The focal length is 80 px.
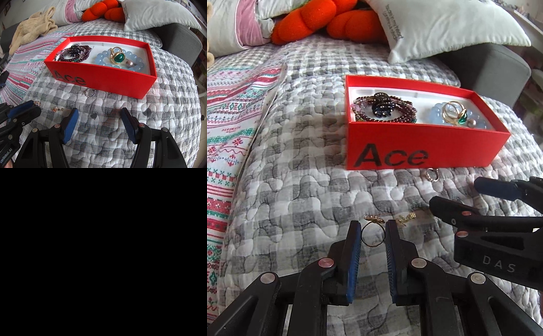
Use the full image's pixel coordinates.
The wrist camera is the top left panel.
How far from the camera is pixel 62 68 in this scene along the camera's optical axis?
0.395 ft

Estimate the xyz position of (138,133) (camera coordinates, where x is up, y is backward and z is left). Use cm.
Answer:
(-4.7, -6.4, -3.4)

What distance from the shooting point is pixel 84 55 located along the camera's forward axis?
0.449ft

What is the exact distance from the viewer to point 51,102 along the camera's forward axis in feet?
0.43

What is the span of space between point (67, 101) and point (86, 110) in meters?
0.04

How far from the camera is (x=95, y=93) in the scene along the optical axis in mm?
142

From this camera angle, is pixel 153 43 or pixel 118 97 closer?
pixel 118 97

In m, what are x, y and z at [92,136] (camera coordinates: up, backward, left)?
(-0.074, -0.100, 0.015)

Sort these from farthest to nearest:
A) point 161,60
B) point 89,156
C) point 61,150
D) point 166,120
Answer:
1. point 161,60
2. point 166,120
3. point 89,156
4. point 61,150

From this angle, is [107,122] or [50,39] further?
[50,39]

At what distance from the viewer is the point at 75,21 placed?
582mm

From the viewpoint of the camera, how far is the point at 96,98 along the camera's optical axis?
13.6 centimetres

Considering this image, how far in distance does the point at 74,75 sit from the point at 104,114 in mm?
77

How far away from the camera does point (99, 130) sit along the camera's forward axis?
0.10 metres

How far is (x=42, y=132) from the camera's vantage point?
0.188 feet

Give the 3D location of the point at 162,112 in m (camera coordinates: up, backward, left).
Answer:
(-0.048, -0.110, -0.103)

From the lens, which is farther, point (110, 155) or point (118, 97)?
point (118, 97)

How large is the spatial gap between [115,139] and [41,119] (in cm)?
13.2

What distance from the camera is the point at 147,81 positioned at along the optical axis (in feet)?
0.30

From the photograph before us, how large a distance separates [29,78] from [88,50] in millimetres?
288

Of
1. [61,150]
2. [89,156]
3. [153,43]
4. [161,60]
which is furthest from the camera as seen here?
[153,43]

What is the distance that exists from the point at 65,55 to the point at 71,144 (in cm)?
16.1

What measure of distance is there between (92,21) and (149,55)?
0.60 meters
